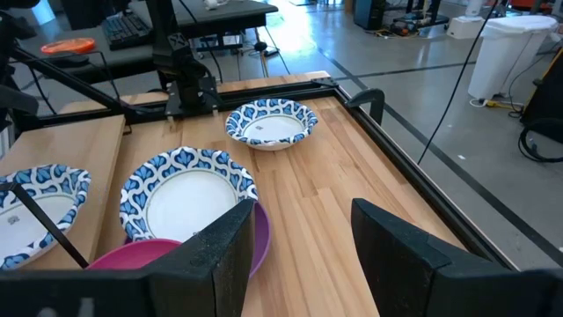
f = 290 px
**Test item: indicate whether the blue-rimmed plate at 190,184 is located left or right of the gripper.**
left

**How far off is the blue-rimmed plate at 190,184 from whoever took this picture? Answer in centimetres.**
44.5 cm

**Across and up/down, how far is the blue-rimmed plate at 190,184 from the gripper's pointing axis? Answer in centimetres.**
left: 15.0 cm, down: 13.6 cm

